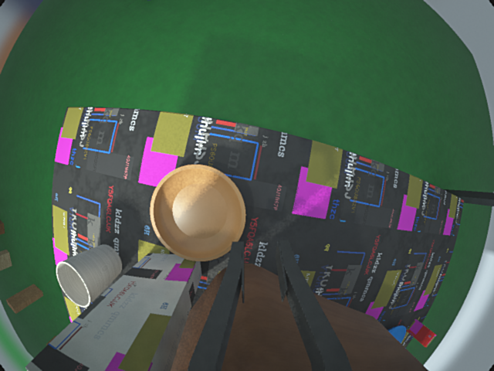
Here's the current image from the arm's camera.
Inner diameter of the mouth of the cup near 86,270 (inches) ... 2.4 inches
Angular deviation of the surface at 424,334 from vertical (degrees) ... 0 degrees
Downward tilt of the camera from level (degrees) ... 86 degrees
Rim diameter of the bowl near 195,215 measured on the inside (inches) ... 4.0 inches
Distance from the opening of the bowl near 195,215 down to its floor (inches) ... 0.9 inches
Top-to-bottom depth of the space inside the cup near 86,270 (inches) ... 3.2 inches
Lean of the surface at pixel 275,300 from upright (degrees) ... 0 degrees
